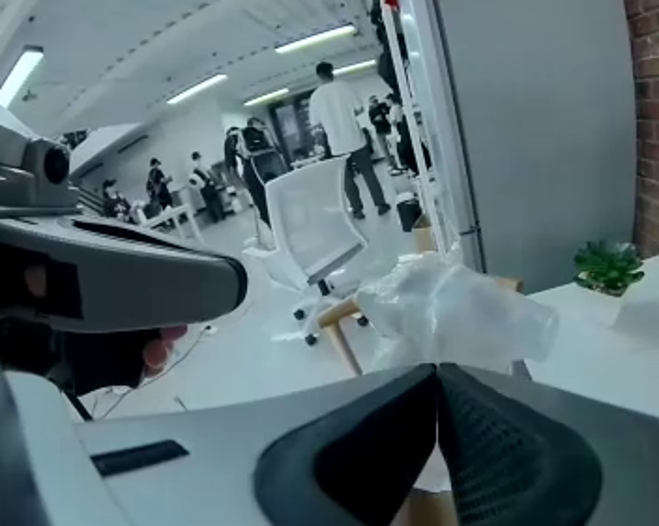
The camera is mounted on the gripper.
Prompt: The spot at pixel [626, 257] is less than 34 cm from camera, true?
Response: yes

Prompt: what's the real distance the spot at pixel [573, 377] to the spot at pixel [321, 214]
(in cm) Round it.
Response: 136 cm

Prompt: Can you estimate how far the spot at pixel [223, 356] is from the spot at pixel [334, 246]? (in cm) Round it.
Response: 103 cm

